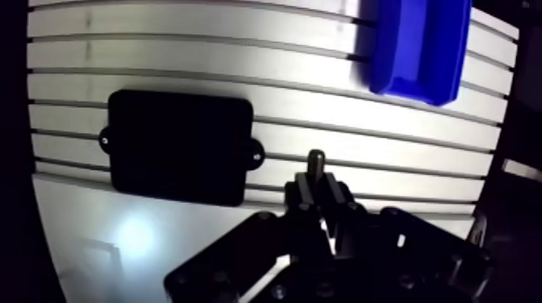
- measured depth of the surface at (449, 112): 0.413 m
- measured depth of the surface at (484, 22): 0.356 m
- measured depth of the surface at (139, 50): 0.376 m
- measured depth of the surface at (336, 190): 0.155 m
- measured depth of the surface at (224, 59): 0.383 m
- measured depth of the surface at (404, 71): 0.387 m
